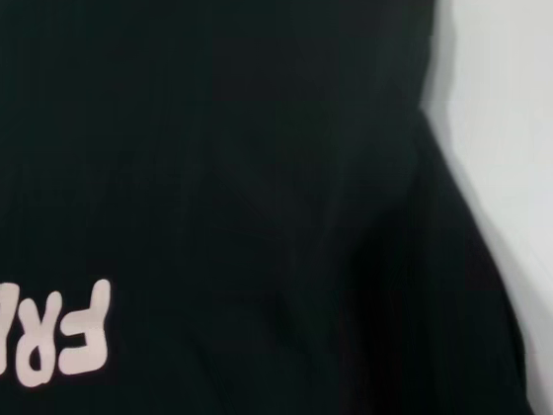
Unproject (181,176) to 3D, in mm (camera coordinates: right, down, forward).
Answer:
(-49, -16, 311)

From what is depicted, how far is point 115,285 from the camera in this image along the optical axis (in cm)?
31.2

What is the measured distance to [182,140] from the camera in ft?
1.04

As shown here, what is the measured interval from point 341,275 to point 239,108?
0.11 metres

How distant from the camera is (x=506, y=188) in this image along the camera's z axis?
223 mm

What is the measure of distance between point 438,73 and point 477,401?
13.2 cm

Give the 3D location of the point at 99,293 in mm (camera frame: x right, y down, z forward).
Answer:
(-93, 45, 316)

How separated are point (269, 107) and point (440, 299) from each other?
12.8cm

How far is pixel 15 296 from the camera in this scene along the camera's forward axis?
13.85 inches

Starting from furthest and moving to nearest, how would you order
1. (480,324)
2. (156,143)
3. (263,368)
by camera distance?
(156,143) → (263,368) → (480,324)

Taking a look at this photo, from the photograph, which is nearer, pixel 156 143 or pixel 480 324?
pixel 480 324

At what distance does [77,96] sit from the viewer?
37.9 centimetres

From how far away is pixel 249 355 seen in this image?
0.26m

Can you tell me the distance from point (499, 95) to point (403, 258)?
74 millimetres

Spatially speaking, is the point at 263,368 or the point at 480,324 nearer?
the point at 480,324

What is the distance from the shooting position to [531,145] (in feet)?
0.73

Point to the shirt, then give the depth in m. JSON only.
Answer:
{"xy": [257, 172], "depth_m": 0.284}

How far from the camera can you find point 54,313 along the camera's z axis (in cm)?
32.9

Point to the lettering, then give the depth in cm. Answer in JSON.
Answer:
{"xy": [43, 335], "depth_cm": 32.8}
